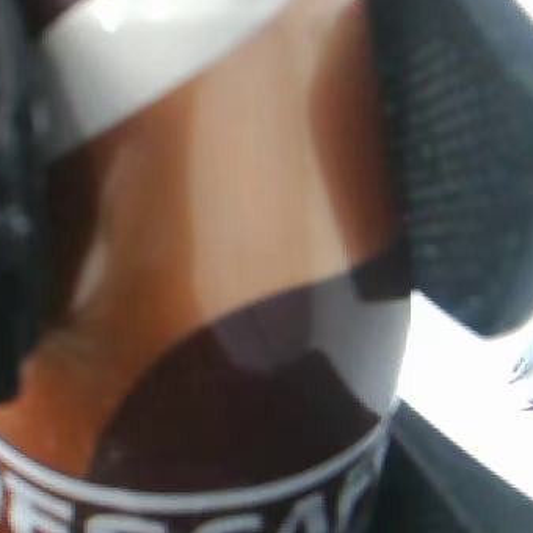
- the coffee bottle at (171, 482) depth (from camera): 77 millimetres
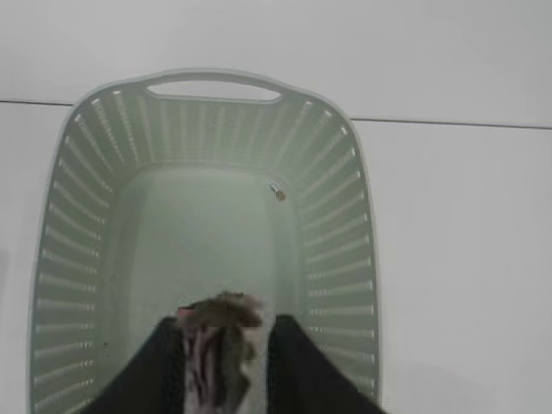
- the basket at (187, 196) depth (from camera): 330 millimetres
